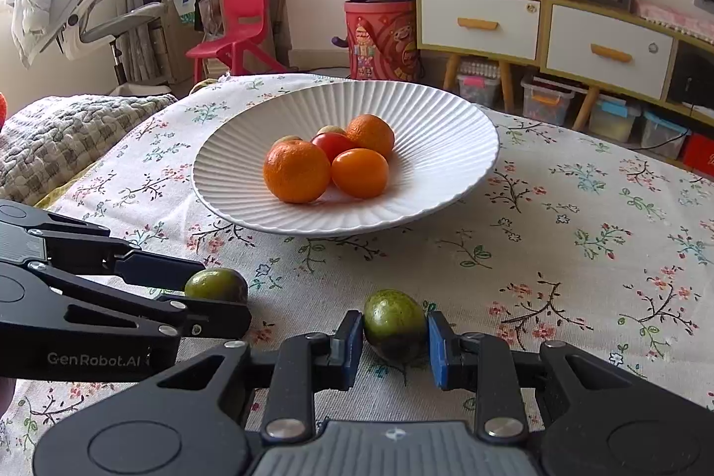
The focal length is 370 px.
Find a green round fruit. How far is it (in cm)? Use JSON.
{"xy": [395, 323], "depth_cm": 13.2}
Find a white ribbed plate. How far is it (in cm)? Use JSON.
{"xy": [447, 144], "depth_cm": 25.3}
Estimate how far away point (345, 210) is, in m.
0.21
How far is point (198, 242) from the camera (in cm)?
21.8
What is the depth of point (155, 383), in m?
0.06
